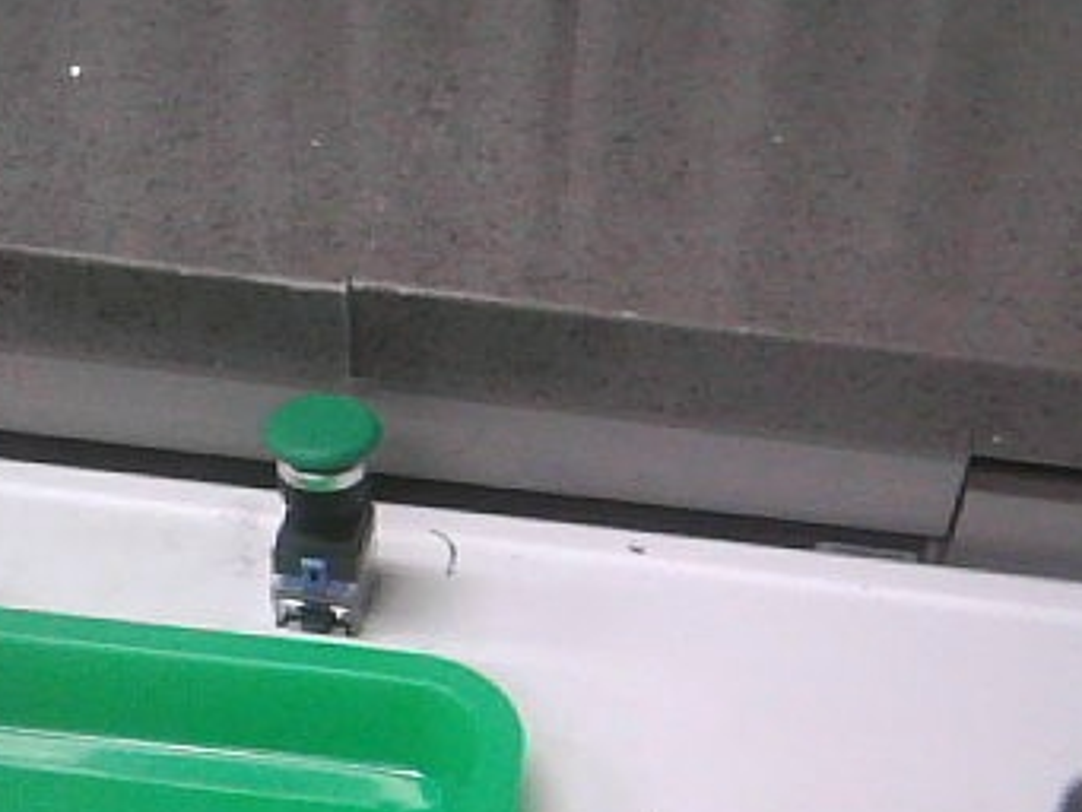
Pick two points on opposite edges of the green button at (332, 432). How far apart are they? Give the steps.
Real size: about 3.6 cm
Edge pixels: (268, 432), (382, 432)
Size in the image = 382 - 268 = 114 px
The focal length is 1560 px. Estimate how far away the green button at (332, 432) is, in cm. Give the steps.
Distance from the camera = focal length * real size / size in the image = 1560 * 3.6 / 114 = 49.3 cm
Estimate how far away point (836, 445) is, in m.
0.562
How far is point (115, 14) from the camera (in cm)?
71.6
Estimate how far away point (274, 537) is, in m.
0.577
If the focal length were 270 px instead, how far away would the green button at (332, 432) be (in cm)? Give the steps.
Distance from the camera = focal length * real size / size in the image = 270 * 3.6 / 114 = 8.5 cm
